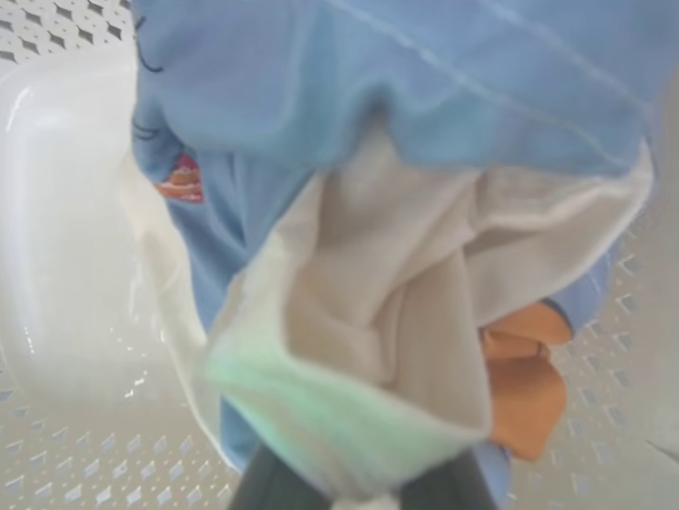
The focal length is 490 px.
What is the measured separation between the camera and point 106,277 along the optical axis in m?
0.239

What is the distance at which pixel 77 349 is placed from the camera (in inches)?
9.61

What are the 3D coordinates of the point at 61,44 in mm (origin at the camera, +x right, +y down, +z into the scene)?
(-108, -82, 188)

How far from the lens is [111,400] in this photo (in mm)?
244

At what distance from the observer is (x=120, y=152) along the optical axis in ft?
0.741

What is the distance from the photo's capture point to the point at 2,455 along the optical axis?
0.207 meters

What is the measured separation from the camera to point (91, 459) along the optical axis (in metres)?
0.218

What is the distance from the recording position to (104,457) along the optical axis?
0.719 ft

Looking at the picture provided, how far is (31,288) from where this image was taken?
237mm

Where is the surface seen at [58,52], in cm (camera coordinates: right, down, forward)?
(-11.2, -8.0, 19.3)

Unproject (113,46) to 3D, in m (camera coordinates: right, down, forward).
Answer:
(-0.092, -0.085, 0.197)

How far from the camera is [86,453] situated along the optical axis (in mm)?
220

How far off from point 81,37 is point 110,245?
0.309 ft

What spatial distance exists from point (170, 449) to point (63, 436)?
0.159 feet
